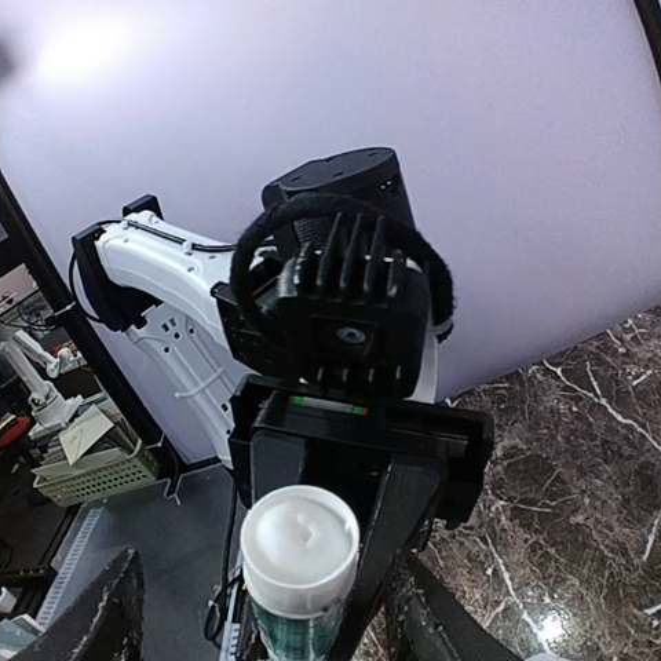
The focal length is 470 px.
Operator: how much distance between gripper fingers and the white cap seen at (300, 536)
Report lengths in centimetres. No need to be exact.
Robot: 2
